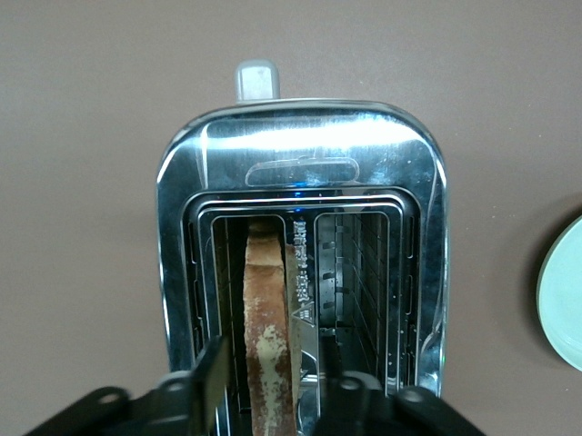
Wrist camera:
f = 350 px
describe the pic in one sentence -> A black gripper is over a shiny silver toaster with a slice of bread in its left slot, on a plain grey-brown surface with part of a pale green round object at the right edge.
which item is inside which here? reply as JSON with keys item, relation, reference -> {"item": "bread slice", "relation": "in", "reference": "left slot of toaster"}
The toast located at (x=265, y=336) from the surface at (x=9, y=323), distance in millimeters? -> Straight line: 404 mm.
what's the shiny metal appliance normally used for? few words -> toasting bread
